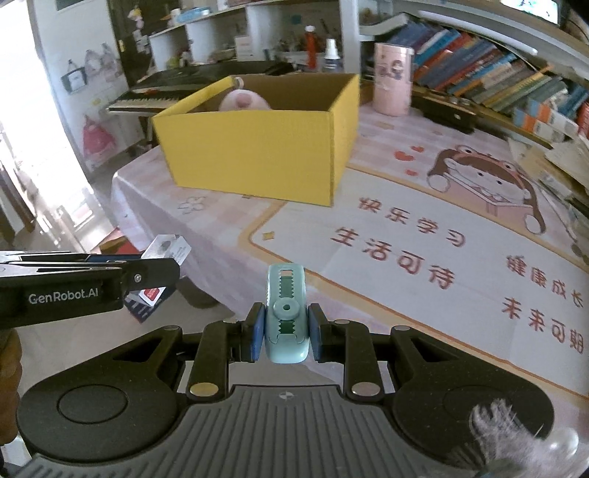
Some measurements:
The camera sees pixel <296, 218> at a depth of 320 millimeters.
The camera is separated from the pink cup at <393, 79> by 470 millimeters.
From where the picture was taken, the box at <265, 147> is about 294 millimeters away.
The camera is separated from the mint-green clip at <285, 313> by 129 millimeters.
Comparing pixel <349, 285> and pixel <433, 142>, the smaller distance from the camera belongs to pixel <349, 285>.
The z-distance from the camera to pixel <74, 95> is 1638 millimeters.
